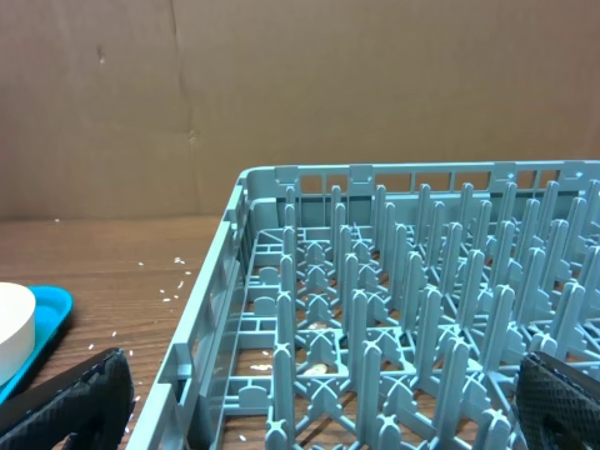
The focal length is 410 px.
Query: The surface at (481,158) is how far from the camera?
Result: 0.602 m
Query: In three-dimensional space, how far apart are the surface at (15,80) and the surface at (520,391)?
Result: 0.670 m
Query: How far into the scene is the surface at (328,264), counting from the camera?
Result: 0.465 m
Query: Distance of the surface at (520,391) from the lens?
Result: 0.091 m
Query: I'd like to know which is nearer the camera: the surface at (528,341) or the surface at (63,246).
Result: the surface at (528,341)
Query: Camera distance of the surface at (514,105)?
Result: 0.567 m
Query: Is the surface at (15,80) less than 0.94 m away from where the picture was taken? True or false?
Result: true
Query: I'm wondering how far the surface at (528,341) is from the surface at (481,158).
Result: 0.344 m
